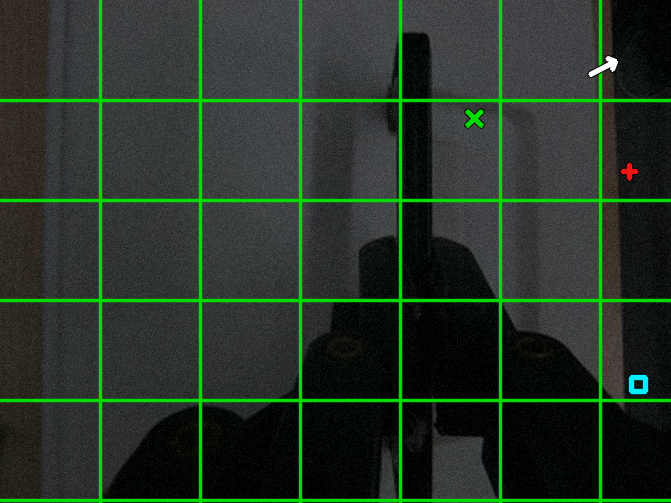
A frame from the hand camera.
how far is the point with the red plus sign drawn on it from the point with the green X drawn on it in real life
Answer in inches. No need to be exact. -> 49
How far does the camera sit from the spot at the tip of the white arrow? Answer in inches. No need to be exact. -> 47
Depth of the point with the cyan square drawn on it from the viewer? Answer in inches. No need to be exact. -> 46
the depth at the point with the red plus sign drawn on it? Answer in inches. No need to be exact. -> 47
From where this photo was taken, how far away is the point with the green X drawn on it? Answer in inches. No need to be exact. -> 9
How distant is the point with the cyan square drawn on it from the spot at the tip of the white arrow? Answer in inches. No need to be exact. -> 35
